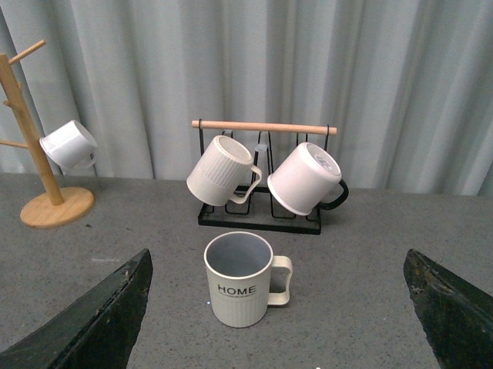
**Question:** How much jaw opening does the smooth white mug seen at (71, 144) require?
**Answer:** about 8.0 cm

**Question:** At what distance from the camera does the smooth white mug seen at (71, 144) appear?
**Answer:** about 54.0 cm

